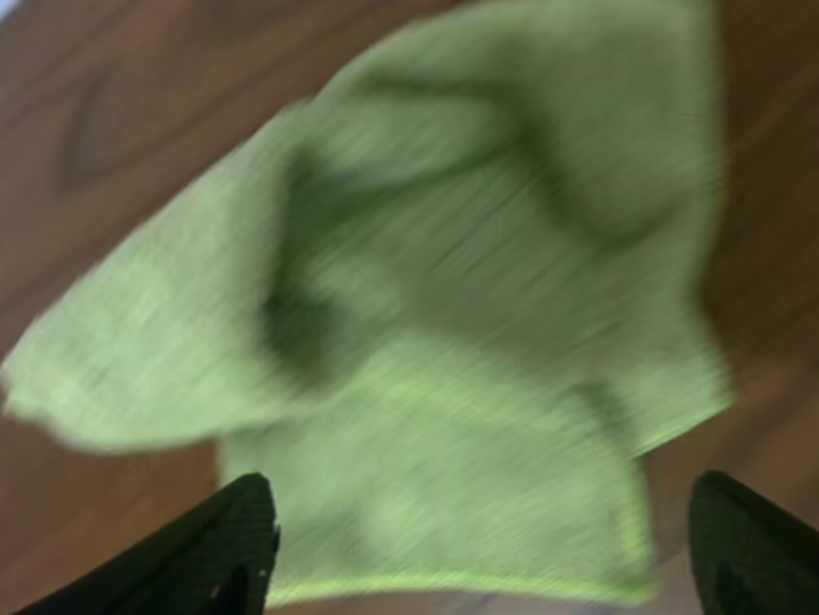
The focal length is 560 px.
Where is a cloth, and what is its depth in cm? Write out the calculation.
Pixel: (397, 309)
Opposite edges: (55, 304), (696, 300)
Size in pixels = √((696 - 55)² + (304 - 300)²) = 641 px
Actual size ≈ 20.5 cm
Distance = focal length × actual size / size in pixels = 560 × 20.5 / 641 = 17.9 cm
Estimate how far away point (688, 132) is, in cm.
16.4
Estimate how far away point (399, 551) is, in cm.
17.9
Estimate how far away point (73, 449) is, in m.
0.223
